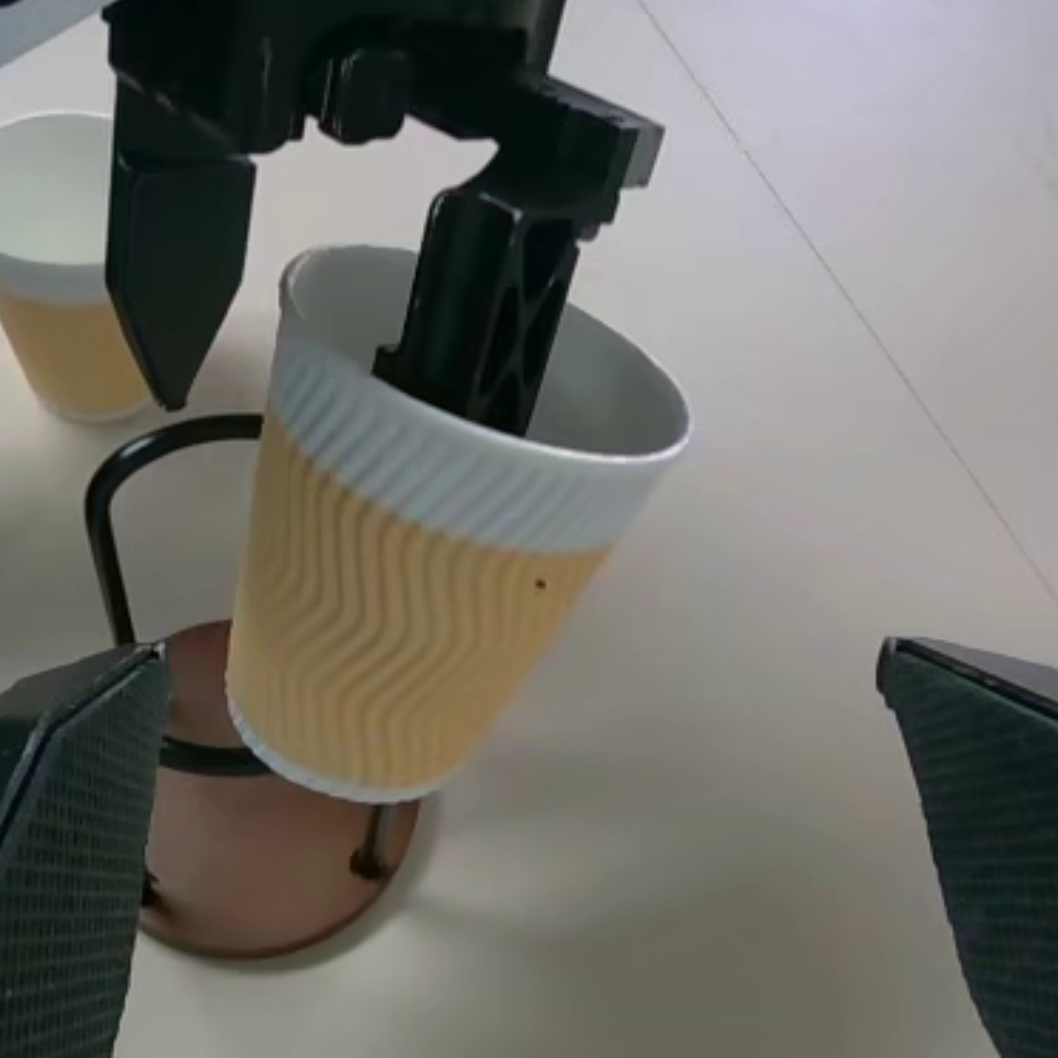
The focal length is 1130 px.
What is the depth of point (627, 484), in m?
0.178
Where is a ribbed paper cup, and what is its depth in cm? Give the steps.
Location: (416, 578)
Edges: (248, 506), (608, 558)
Span in the image = √((608 - 248)² + (558 - 506)²) = 364 px
Physical span ≈ 6.5 cm
Distance from the camera = focal length × physical span / span in the image = 1130 × 6.5 / 364 = 20.2 cm
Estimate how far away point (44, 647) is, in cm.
35.7
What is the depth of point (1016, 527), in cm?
44.0
